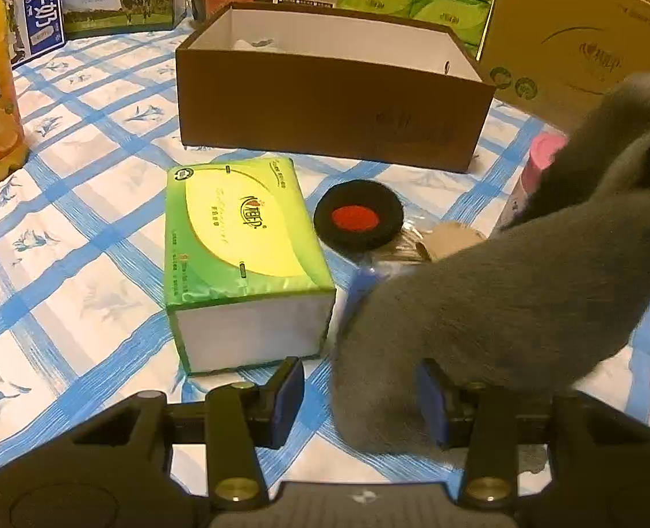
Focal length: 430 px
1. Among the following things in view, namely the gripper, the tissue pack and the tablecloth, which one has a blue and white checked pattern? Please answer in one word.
Tablecloth
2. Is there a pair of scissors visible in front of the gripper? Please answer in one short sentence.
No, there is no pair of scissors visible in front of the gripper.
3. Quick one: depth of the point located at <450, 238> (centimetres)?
31.9 cm
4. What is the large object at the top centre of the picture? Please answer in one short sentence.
It is an open brown box with a white interior.
